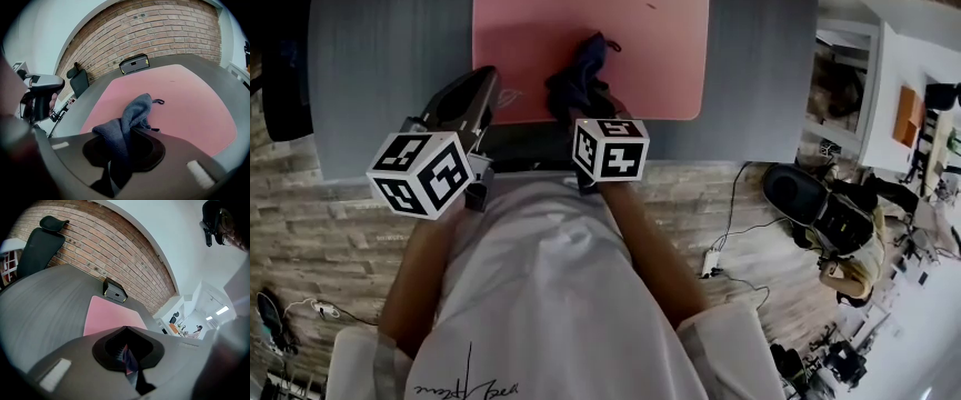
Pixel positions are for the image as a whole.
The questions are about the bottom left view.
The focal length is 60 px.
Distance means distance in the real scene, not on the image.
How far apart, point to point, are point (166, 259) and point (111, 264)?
That's roughly 62.6 centimeters.
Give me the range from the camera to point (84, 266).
It's about 48.2 centimeters away.
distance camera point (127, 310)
About 47.6 centimeters from the camera.
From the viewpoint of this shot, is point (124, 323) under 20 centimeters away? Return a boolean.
false
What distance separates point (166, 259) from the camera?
52.4 centimeters or so.
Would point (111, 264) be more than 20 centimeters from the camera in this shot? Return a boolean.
true
